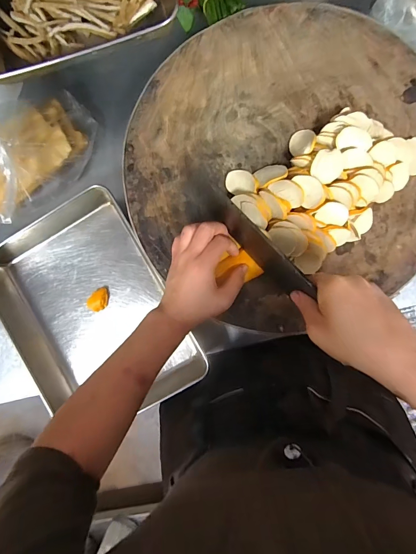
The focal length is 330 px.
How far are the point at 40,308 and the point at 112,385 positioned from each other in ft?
1.037

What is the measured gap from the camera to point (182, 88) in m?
0.466

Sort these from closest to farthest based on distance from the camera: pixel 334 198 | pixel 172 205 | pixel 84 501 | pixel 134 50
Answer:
pixel 84 501 → pixel 334 198 → pixel 172 205 → pixel 134 50

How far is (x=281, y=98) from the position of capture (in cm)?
46.1

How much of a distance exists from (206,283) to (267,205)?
139mm

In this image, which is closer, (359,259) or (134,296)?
(359,259)

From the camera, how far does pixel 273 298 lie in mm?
489

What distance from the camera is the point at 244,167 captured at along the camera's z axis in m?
0.473

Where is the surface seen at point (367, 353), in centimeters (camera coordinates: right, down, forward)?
(13.7, 6.5, 30.4)

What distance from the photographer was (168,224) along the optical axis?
0.486 metres

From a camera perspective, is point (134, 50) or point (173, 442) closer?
point (173, 442)

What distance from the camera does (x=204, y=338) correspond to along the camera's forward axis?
0.565 meters

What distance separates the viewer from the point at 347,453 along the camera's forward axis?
14.55 inches

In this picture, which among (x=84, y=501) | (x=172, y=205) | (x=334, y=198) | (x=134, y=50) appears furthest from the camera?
(x=134, y=50)

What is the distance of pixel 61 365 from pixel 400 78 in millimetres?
689

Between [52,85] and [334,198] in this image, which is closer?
[334,198]

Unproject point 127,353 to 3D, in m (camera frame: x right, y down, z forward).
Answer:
(-0.093, 0.086, 0.384)

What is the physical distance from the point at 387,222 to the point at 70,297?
20.52 inches

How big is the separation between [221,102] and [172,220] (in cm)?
18.7

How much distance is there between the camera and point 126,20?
16.12 inches

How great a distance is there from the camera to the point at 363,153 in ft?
1.400

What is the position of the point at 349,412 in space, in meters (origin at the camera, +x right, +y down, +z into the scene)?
(0.170, 0.162, 0.429)

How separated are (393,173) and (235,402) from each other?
36.2cm
